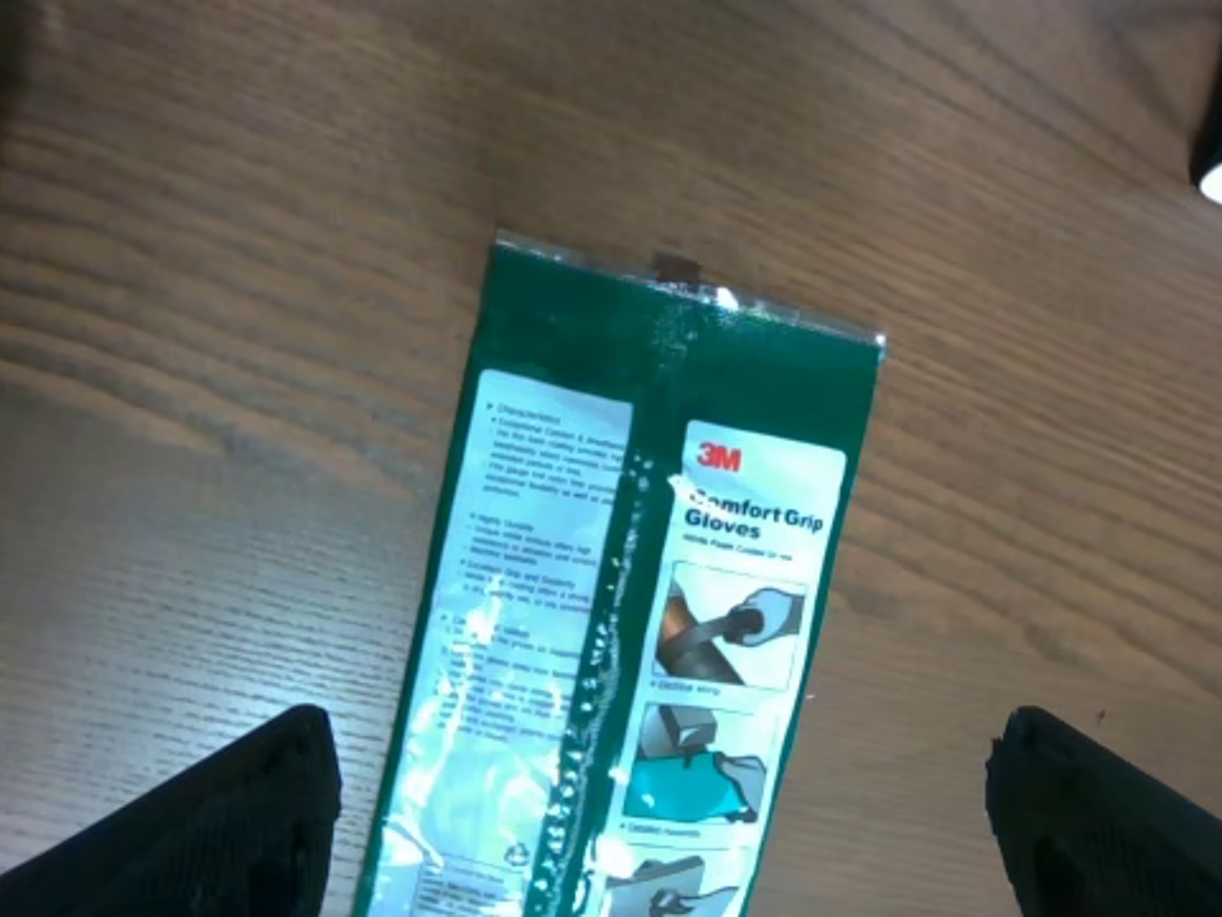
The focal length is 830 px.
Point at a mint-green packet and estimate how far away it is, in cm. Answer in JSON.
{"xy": [665, 403], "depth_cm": 27.6}
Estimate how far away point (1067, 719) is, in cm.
33.9
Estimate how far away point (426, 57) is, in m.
0.262
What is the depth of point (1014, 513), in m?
0.326
